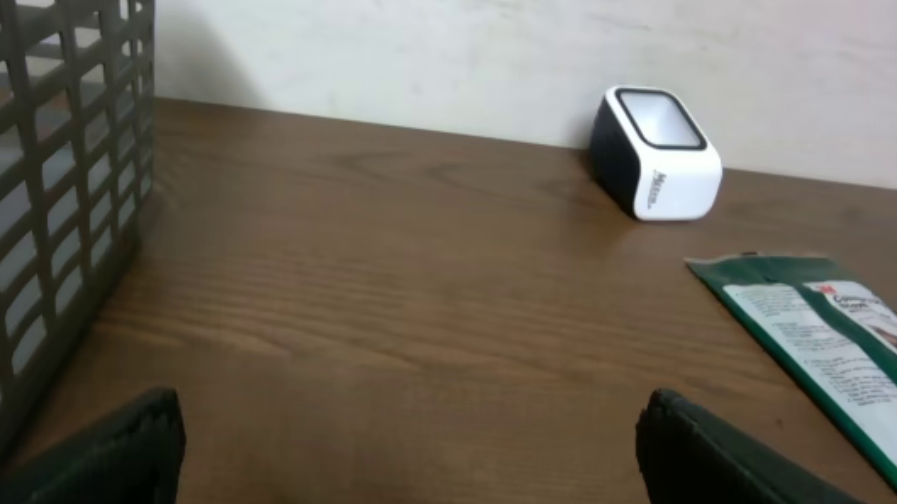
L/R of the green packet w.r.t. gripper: right
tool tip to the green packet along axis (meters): 0.216
